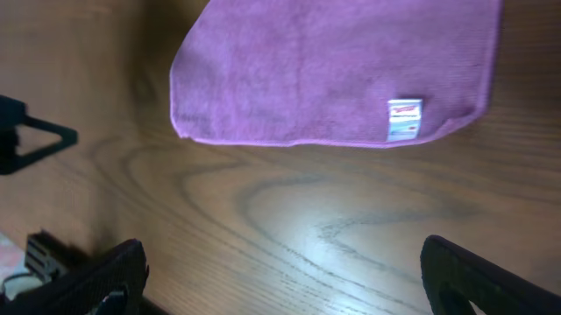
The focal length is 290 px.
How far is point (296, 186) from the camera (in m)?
0.260
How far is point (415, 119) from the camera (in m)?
0.208
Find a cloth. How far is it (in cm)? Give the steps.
Position in the image: (293, 68)
Edges: (171, 73), (492, 73)
Apparent size = 492 - 171 = 321 px
Real size ~ 30.1 cm
Distance = focal length * real size / apparent size = 290 * 30.1 / 321 = 27.2 cm
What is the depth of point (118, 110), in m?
0.409
